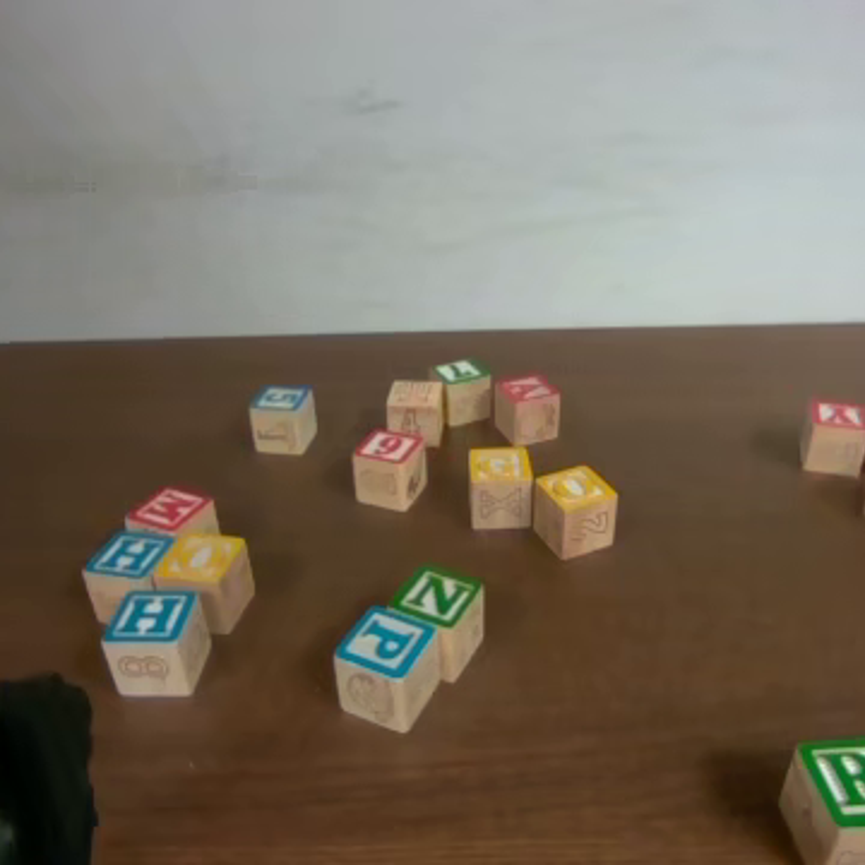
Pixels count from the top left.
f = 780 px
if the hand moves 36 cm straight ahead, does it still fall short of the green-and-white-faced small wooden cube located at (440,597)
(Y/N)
N
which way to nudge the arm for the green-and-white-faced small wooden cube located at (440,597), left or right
left
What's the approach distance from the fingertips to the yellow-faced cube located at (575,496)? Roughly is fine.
roughly 26 cm
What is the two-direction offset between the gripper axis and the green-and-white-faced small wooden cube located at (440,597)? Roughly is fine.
left 1 cm, down 13 cm
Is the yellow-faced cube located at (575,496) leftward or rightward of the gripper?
right
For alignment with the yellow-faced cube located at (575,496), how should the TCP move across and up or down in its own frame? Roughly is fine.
right 5 cm, down 12 cm
